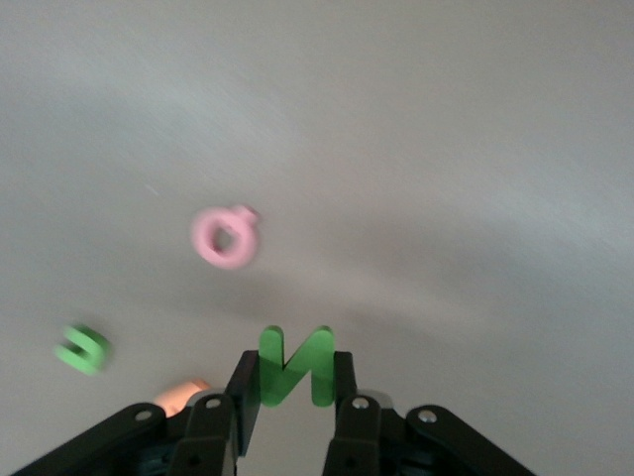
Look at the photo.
Q: pink letter visible?
A: yes
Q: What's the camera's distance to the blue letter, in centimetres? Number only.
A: not in the image
Q: Where in the image can you see the orange letter?
A: (179,393)
